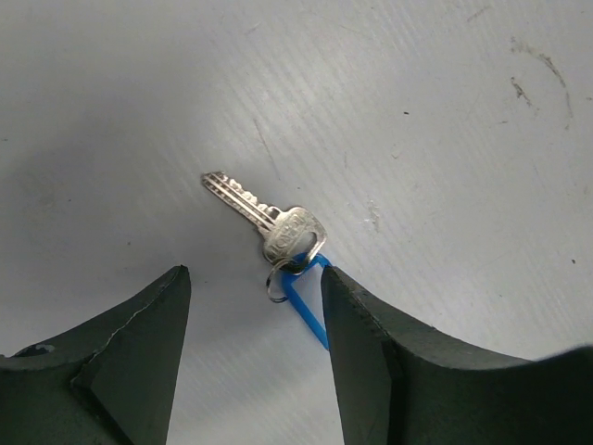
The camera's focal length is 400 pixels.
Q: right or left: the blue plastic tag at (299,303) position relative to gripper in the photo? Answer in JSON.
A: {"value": "right"}
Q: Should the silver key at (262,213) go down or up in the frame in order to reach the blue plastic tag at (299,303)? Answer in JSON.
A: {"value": "down"}
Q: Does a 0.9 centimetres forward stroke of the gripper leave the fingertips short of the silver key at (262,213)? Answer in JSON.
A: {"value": true}
